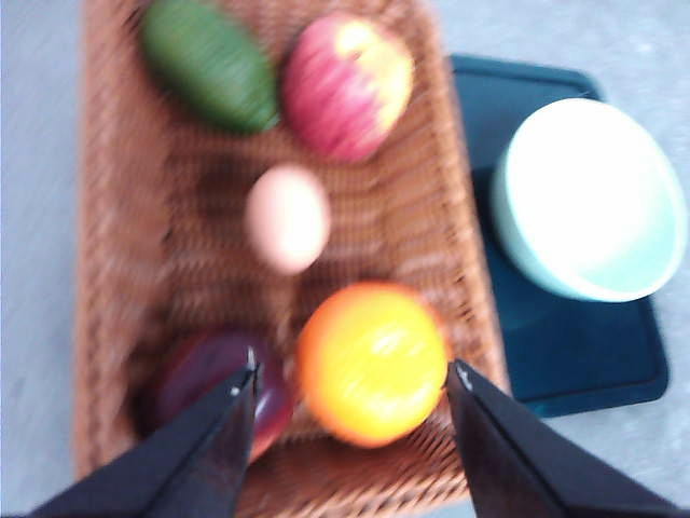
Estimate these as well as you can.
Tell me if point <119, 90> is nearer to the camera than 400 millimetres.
Yes
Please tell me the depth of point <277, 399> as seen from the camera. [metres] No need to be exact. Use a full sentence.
The estimated depth of point <277, 399> from the camera is 0.22 metres.
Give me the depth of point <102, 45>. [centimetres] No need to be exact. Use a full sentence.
The camera sees point <102, 45> at a depth of 24 centimetres.
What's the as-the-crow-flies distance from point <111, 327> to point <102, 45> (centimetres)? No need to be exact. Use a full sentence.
The straight-line distance between point <111, 327> and point <102, 45> is 14 centimetres.
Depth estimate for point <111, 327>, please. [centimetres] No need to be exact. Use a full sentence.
The depth of point <111, 327> is 21 centimetres.
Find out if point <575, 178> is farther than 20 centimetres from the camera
Yes
